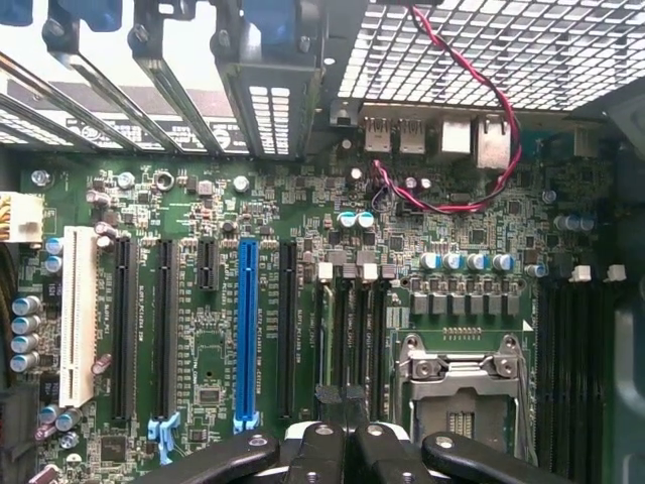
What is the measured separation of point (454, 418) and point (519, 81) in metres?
0.17

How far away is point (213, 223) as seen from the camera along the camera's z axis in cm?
20.7

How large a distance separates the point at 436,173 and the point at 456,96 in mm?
53

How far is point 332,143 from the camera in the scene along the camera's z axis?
0.21m

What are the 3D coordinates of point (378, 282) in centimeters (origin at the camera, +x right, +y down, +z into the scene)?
(2.9, 1.9, 20.4)

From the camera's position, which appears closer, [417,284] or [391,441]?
[391,441]

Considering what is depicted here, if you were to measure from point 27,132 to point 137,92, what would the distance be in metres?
0.08

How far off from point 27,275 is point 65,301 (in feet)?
0.10

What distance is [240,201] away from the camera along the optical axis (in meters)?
0.21

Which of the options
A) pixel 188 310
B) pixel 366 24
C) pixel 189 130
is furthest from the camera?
pixel 188 310

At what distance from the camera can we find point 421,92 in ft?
0.55

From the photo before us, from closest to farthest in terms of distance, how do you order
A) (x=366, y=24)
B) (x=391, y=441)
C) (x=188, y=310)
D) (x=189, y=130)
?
(x=391, y=441), (x=366, y=24), (x=189, y=130), (x=188, y=310)

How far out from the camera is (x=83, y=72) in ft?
0.36

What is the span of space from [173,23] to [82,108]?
6.3 cm

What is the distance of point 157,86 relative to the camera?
0.384ft

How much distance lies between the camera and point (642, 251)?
21.0 centimetres

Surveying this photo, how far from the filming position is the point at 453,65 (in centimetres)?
14.1

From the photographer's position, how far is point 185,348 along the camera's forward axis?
0.673 feet

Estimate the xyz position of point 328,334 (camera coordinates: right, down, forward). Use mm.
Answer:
(3, 45, 204)

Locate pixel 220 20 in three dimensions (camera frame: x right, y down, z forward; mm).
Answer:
(-25, -56, 98)

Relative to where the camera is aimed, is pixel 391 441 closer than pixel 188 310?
Yes

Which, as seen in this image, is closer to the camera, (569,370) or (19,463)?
(19,463)

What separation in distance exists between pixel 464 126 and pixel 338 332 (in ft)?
0.40
